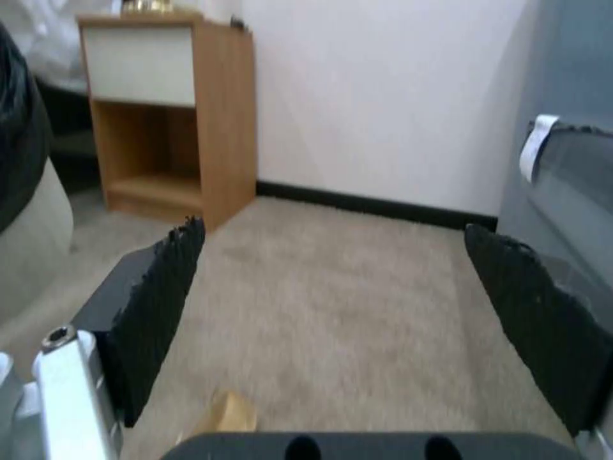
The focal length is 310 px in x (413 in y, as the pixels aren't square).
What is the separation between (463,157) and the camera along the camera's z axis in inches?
38.42

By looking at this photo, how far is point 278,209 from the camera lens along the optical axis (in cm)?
112.5

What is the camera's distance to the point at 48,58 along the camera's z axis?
857 mm

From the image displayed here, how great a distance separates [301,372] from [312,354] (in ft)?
0.133

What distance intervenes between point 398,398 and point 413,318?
0.194 meters

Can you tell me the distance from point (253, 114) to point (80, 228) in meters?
0.612

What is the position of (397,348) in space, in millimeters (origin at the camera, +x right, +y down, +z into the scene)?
(166, 161, 576)

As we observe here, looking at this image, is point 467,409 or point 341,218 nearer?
point 467,409

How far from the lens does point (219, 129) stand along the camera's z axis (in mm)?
950

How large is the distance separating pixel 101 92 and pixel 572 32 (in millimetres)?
1232

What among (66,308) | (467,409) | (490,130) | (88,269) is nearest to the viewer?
(467,409)

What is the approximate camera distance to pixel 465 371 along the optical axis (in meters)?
0.536

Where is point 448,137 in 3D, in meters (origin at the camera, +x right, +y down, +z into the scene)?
(0.440, -0.222, 0.975)

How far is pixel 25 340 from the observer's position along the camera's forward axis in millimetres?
556

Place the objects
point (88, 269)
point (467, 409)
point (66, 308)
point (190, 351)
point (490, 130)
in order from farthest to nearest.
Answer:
1. point (490, 130)
2. point (88, 269)
3. point (66, 308)
4. point (190, 351)
5. point (467, 409)

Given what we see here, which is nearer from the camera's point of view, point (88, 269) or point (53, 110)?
point (88, 269)

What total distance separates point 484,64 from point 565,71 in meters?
0.217

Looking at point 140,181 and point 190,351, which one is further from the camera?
point 140,181

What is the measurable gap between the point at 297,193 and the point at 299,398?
2.508ft

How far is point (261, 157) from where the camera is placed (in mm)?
1204

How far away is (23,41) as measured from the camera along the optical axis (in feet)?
2.547

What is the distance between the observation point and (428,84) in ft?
3.141

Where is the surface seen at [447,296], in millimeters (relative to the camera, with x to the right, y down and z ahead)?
(323, 112, 720)
